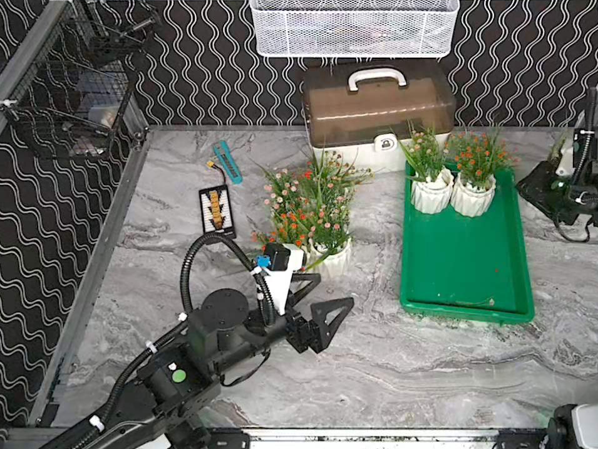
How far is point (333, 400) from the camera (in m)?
0.817
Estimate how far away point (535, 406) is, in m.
0.813
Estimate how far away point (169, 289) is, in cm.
94.5
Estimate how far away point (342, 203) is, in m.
0.902
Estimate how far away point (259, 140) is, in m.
1.203
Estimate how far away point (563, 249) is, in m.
1.009
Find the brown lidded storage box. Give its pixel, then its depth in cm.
(364, 110), 96.8 cm
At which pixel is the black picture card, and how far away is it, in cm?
(219, 224), 102.3 cm
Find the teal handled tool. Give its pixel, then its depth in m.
(235, 171), 1.129 m
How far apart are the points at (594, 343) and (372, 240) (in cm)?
46.4
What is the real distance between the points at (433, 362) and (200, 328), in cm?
48.7
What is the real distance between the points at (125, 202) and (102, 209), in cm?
5.6
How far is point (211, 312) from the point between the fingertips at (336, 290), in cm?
21.9
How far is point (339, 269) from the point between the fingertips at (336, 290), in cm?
22.6
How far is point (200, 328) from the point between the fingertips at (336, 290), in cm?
23.6
